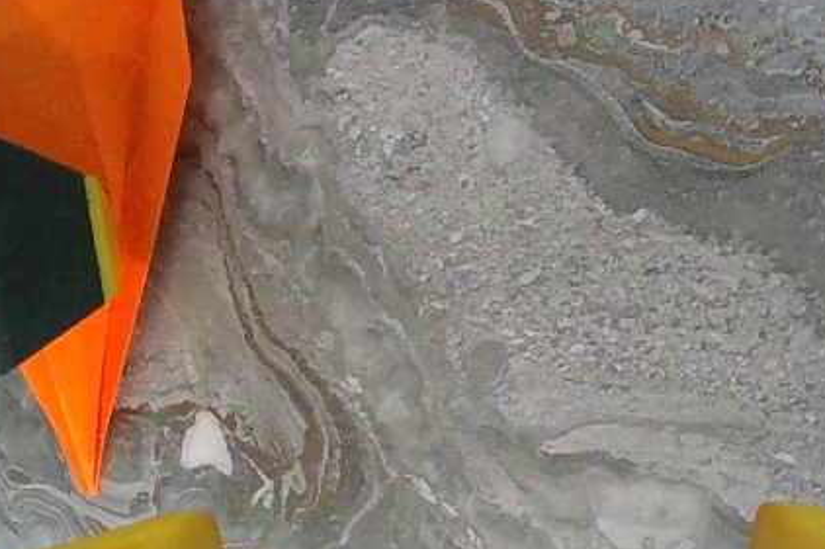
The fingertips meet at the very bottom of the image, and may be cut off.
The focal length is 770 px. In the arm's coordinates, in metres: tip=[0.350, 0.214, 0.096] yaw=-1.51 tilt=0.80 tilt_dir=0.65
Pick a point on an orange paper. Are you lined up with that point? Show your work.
Orange paper: at (83, 79)
Where the gripper would land, going straight down: (672, 486)
Offset right in the picture ≈ -0.164 m
Offset up in the picture ≈ 0.117 m
Picture right, in the arm's axes = (cos(yaw), sin(yaw)) = (cos(-1.51), sin(-1.51)) = (0.061, -0.998)
Picture up, in the arm's axes = (-sin(yaw), cos(yaw)) = (0.998, 0.061)
Move = offset right × picture right + offset up × picture up = -0.164 × (0.061, -0.998) + 0.117 × (0.998, 0.061) = (0.107, 0.171) m
New position = tip + move = (0.350, 0.214) + (0.107, 0.171) = (0.457, 0.385) m
Distance to move = √(0.107² + 0.171²) = 0.202 m
Lined up (within 0.02 m)? 0.202 ≥ 0.02, so no
